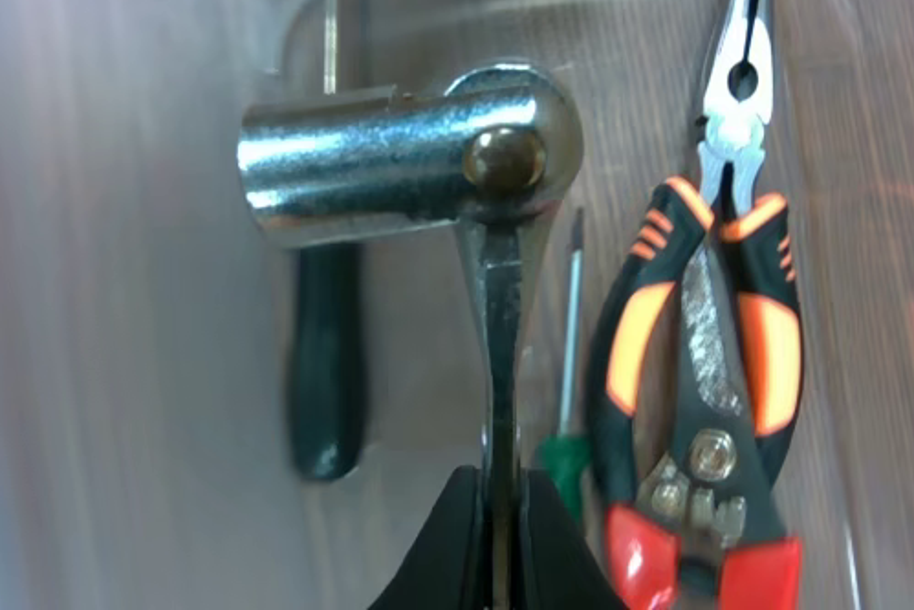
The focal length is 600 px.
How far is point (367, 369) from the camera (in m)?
0.179
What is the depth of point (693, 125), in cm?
17.9
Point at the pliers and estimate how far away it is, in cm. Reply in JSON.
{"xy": [695, 521], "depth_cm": 16.0}
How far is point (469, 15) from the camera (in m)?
0.178
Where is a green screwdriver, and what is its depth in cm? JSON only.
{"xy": [565, 453], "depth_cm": 16.8}
